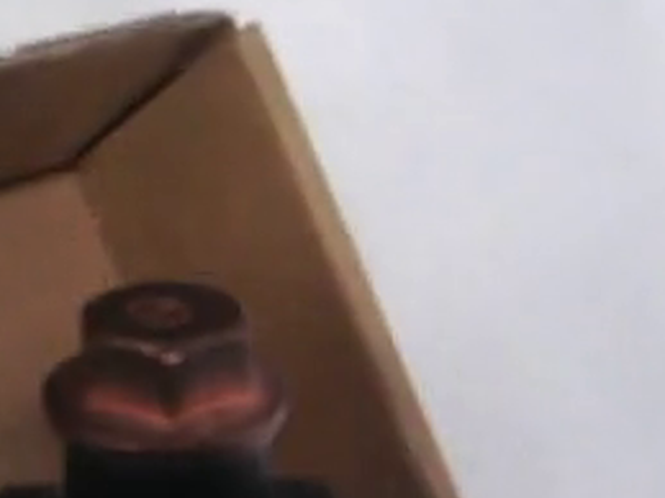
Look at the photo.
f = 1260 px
Q1. How far is the spot at x=124, y=142 from the spot at x=648, y=240 in cm? Digits only.
A1. 9.9

Q2. Less than 30 centimetres between the lens and the spot at x=124, y=142? Yes or no?
A2. yes

Q3. From this vantage point, how far off is the spot at x=540, y=57 in cm? Digits only.
A3. 22.0

Q4. What's the distance to the spot at x=625, y=424 from the camera position in cm? Digits only.
A4. 20.6

